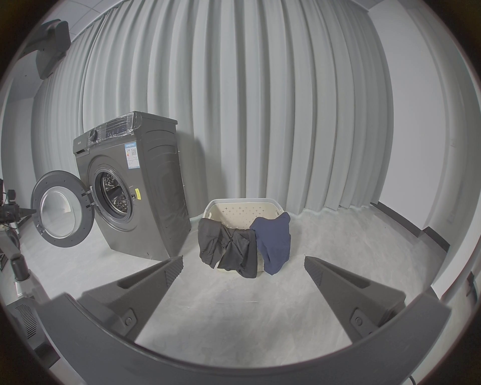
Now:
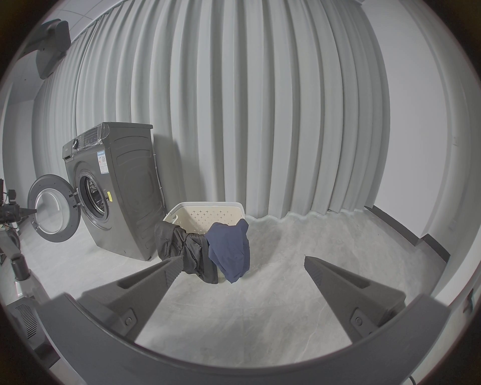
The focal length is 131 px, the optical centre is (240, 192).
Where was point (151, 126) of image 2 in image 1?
[176, 122]
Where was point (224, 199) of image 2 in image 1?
[245, 197]
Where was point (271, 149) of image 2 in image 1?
[292, 149]
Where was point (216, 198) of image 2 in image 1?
[239, 196]
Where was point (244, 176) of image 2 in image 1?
[265, 174]
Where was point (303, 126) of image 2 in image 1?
[319, 128]
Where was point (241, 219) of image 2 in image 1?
[284, 213]
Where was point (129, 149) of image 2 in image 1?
[158, 143]
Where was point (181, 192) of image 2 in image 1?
[202, 191]
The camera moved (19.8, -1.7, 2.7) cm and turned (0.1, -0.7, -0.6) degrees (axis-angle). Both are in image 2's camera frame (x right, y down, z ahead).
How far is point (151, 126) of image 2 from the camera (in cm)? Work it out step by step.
Match in image 1: (176, 122)
Lens distortion: too large to triangulate
Depth by eye ≈ 72.8 cm
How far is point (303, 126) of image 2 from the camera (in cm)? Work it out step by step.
Match in image 1: (319, 128)
Lens distortion: too large to triangulate
Depth by eye ≈ 92.4 cm
